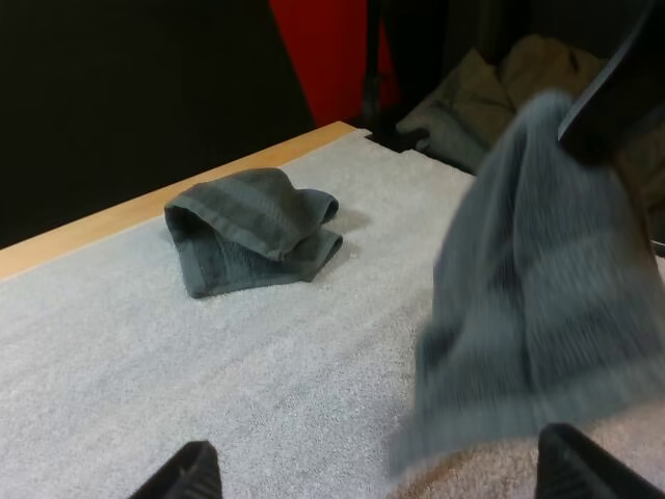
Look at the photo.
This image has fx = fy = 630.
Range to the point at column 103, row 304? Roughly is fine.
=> Roughly 0.58m
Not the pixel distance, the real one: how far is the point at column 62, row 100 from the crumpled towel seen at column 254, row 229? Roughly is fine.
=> Roughly 0.65m
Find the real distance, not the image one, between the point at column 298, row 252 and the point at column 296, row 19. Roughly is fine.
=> Roughly 0.92m
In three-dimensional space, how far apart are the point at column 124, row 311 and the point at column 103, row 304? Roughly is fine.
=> Roughly 0.02m
